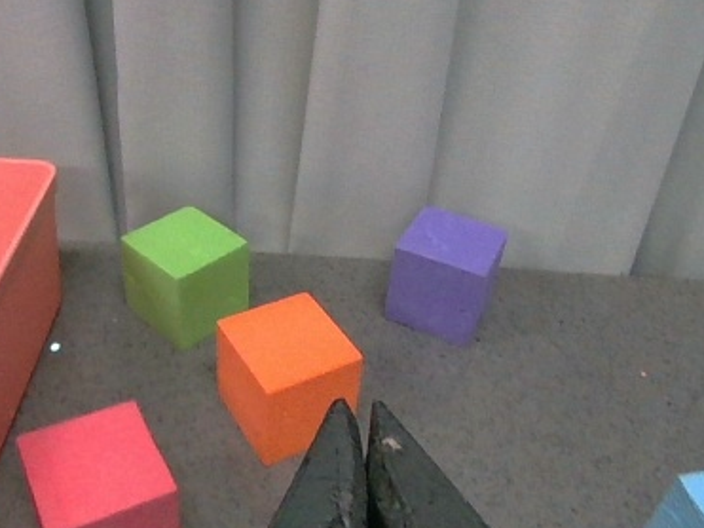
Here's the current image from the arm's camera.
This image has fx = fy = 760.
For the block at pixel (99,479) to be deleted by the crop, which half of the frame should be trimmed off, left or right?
left

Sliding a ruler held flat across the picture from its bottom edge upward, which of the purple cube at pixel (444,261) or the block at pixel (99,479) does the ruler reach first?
the block

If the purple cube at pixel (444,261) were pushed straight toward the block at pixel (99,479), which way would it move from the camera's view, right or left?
left

